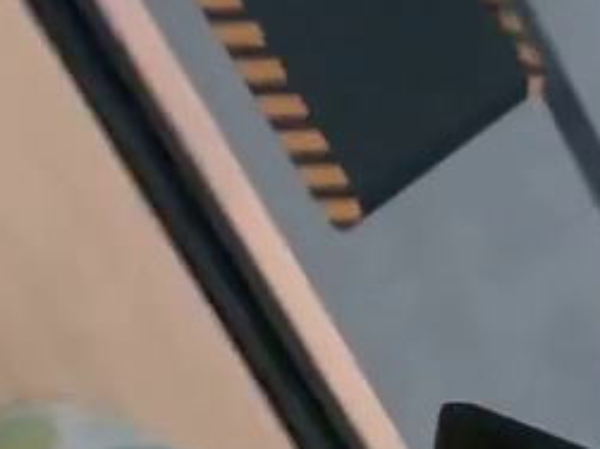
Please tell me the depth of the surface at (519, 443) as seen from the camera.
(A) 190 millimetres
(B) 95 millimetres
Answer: (B) 95 millimetres
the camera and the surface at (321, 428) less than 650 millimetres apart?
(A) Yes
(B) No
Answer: (A) Yes
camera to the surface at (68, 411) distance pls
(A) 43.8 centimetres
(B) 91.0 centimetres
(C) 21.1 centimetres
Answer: (C) 21.1 centimetres
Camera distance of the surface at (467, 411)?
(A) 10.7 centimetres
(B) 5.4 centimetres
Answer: (A) 10.7 centimetres
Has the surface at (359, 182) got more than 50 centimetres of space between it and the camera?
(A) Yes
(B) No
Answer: (A) Yes
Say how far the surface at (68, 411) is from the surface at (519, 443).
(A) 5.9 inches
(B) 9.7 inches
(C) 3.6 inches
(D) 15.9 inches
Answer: (A) 5.9 inches
